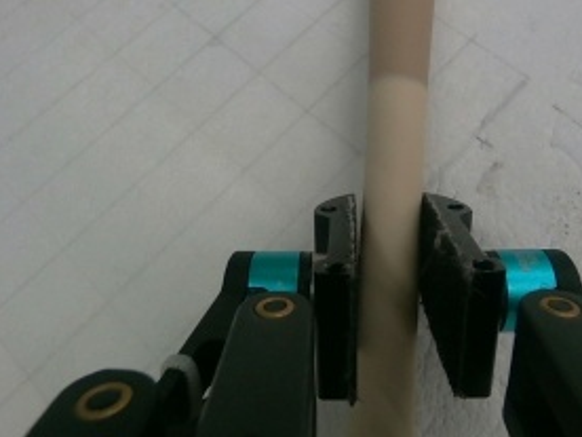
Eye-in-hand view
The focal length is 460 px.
I'd like the distance from the camera to the point at (x=34, y=140). Round it. 14 cm
What's the distance to the point at (x=464, y=427) from the camera position? Round it. 10 cm
Which is nearer in depth, the point at (x=557, y=435) or the point at (x=505, y=68)? The point at (x=557, y=435)
What is the true 3D distance from the point at (x=557, y=435) to the point at (x=473, y=423)? Round it. 4 cm
